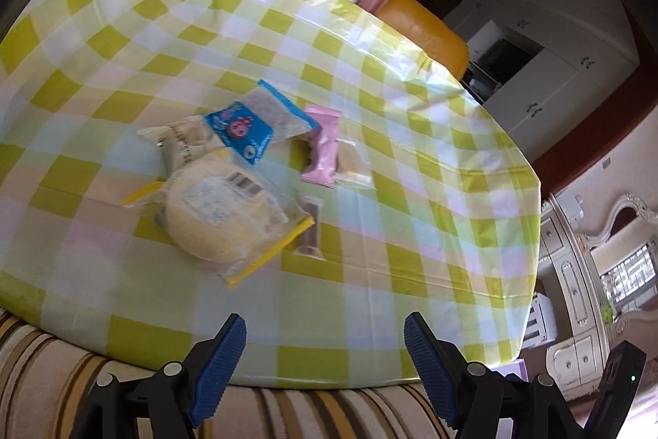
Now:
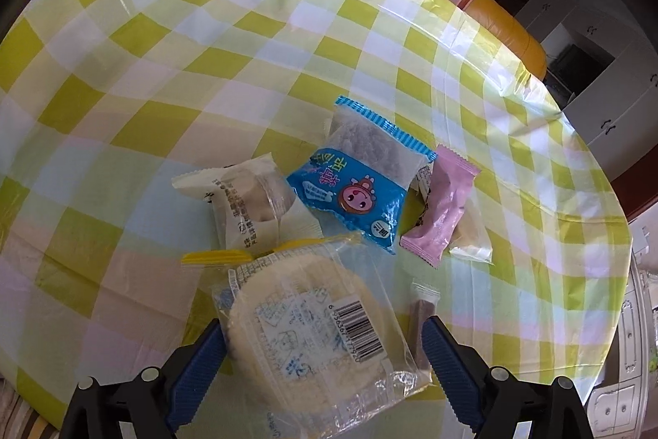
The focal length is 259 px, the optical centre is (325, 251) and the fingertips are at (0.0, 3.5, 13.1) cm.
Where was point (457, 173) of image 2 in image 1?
[325, 119]
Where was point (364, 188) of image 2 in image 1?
[244, 122]
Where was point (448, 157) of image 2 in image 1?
[318, 111]
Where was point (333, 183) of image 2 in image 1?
[229, 117]
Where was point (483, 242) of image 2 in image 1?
[361, 171]
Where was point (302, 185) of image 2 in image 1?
[212, 118]
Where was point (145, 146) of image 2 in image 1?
[116, 118]
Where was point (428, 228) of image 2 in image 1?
[316, 164]
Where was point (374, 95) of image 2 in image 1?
[281, 84]
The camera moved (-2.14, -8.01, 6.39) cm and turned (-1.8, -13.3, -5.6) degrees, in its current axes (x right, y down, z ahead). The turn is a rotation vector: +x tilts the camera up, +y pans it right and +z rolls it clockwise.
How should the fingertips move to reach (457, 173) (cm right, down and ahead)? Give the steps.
Same point in image 1: (325, 119)
Lens distortion: too large to triangulate
Depth by eye ≈ 16.5 cm
Right of the camera ≈ 9.5 cm
Down from the camera ≈ -5.7 cm
From the fingertips = (right, down, depth) - fingertips = (9.5, -5.7, 16.5) - (0.0, 3.5, 13.1) = (9.5, -9.2, 3.4) cm
Between the fingers? no
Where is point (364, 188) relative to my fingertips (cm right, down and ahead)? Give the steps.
Same point in image 1: (244, 122)
Lens distortion: too large to triangulate
Depth by eye ≈ 14.4 cm
Right of the camera = (x - centre x) · depth / focal length = (364 - 325) · 14.4 / 259 = 2.2 cm
Down from the camera = (y - centre y) · depth / focal length = (188 - 251) · 14.4 / 259 = -3.5 cm
From the fingertips = (right, down, depth) - fingertips = (2.2, -3.5, 14.4) - (0.0, 3.5, 13.1) = (2.2, -7.0, 1.3) cm
Between the fingers? no
